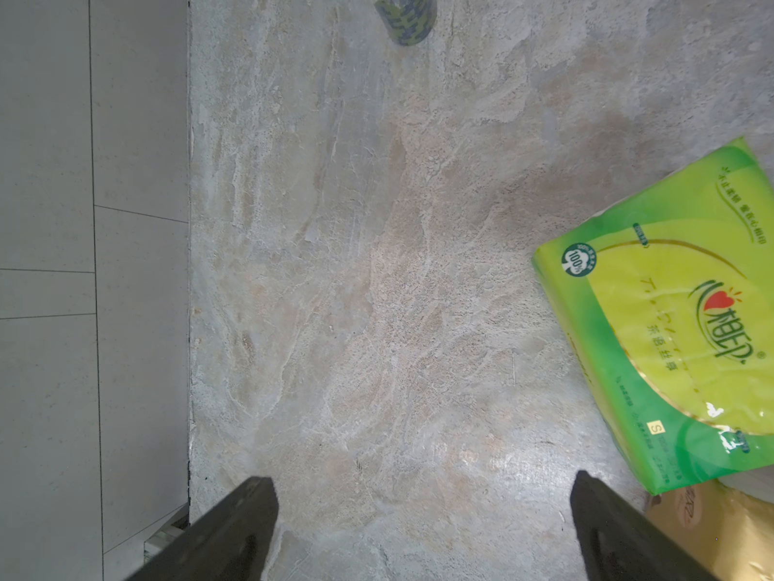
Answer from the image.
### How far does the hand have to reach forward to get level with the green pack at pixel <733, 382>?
The green pack at pixel <733, 382> is 0.049 m ahead.

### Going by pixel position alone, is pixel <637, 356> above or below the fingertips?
Pixel <637, 356> appears above the fingertips in the frame.

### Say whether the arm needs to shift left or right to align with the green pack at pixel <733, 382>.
My answer: right.

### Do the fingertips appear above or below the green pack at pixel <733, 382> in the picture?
The fingertips appear below the green pack at pixel <733, 382> in the picture.

